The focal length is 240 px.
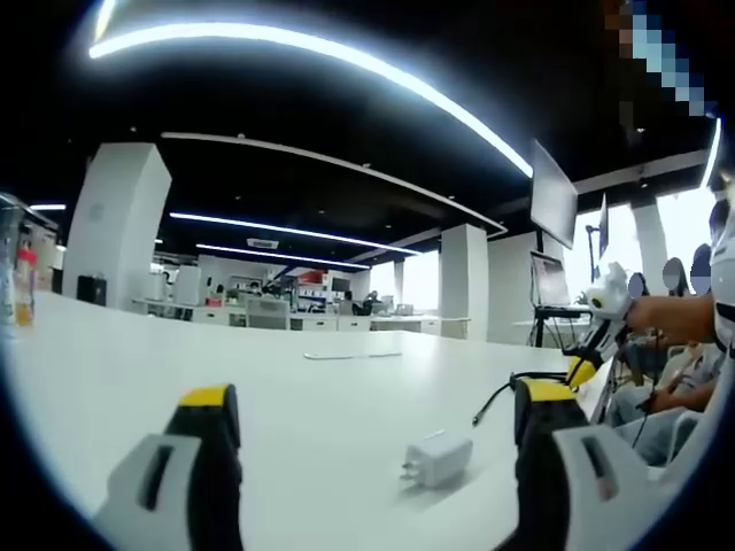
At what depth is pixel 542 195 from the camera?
0.76m

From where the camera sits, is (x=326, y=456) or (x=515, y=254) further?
(x=515, y=254)

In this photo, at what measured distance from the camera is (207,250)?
5508 millimetres

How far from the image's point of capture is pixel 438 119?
7.574 feet

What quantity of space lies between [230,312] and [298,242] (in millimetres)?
4204

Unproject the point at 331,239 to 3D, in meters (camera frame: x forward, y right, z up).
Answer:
(6.057, -1.050, 0.877)

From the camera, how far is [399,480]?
0.465 feet

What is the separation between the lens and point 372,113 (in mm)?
2261

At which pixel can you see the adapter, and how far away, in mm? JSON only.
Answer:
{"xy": [438, 459], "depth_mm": 129}

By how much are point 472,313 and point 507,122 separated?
358.6 centimetres

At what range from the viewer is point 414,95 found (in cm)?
198.3

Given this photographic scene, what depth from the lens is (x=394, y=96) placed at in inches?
79.21

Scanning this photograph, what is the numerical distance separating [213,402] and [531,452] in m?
0.12

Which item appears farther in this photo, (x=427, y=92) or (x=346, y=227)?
(x=346, y=227)

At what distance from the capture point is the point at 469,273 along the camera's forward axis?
461.9 cm

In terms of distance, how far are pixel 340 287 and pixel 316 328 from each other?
342.4cm

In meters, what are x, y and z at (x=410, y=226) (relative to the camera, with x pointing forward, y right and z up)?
(5.453, 0.872, 1.083)

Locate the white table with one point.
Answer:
(172, 367)

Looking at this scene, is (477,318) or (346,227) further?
(346,227)
